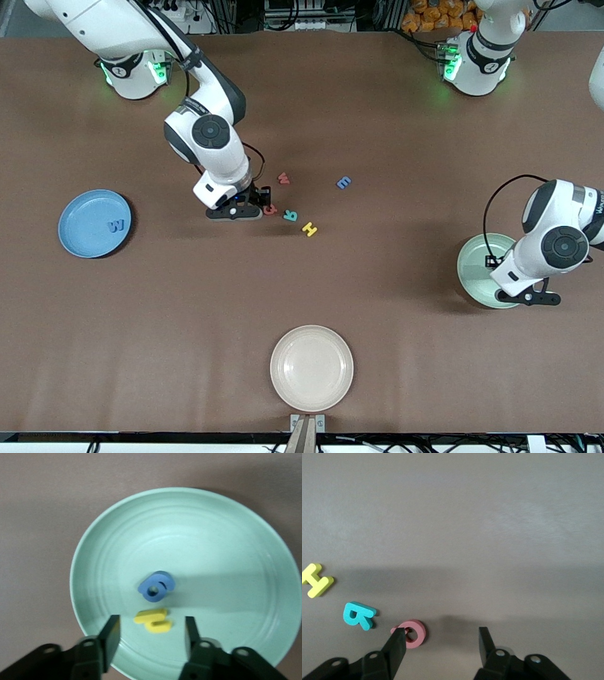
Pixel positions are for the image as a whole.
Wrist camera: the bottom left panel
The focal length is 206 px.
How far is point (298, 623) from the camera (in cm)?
15.8
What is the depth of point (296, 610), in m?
0.16
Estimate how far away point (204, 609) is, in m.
0.20
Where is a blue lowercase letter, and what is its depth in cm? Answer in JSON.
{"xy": [156, 586], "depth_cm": 19.4}
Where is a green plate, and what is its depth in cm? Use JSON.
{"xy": [248, 547], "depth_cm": 16.5}
